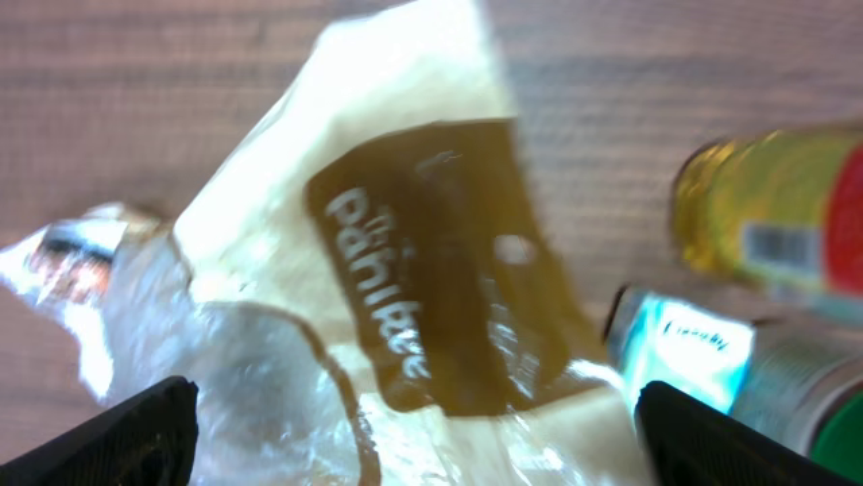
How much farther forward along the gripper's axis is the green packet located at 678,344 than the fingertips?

~3.0 in

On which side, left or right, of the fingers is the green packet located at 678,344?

Right

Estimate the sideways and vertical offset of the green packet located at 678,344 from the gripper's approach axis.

Right 4.1 in and down 1.7 in

